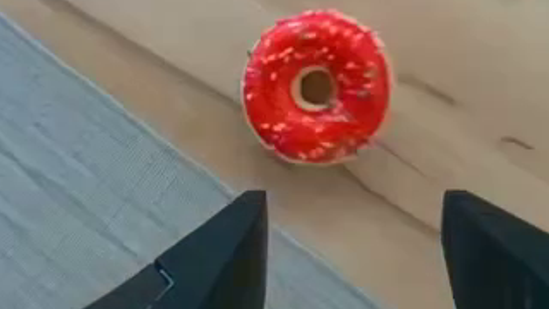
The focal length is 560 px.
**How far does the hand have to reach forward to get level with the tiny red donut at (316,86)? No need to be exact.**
0.07 meters.

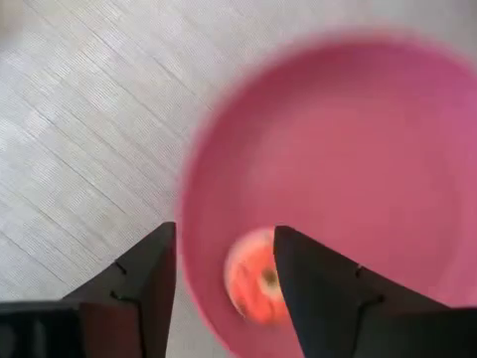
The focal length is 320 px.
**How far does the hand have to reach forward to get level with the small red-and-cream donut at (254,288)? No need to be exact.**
0.05 meters.

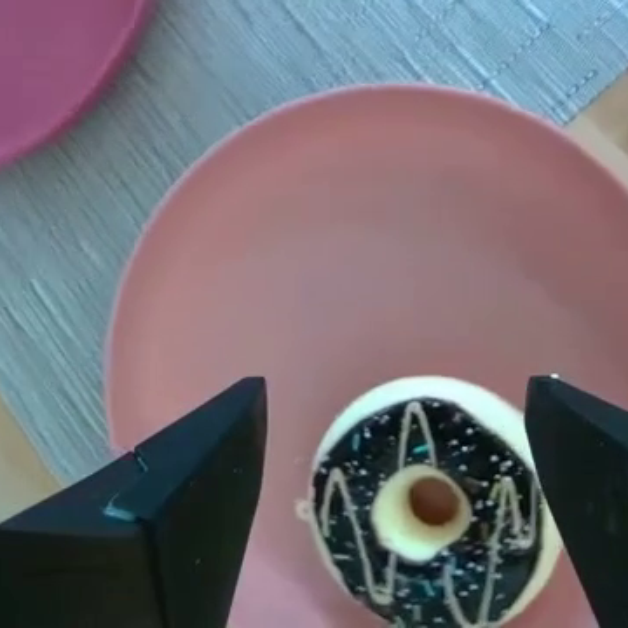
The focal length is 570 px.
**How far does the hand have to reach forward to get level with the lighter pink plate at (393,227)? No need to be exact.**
0.11 meters.

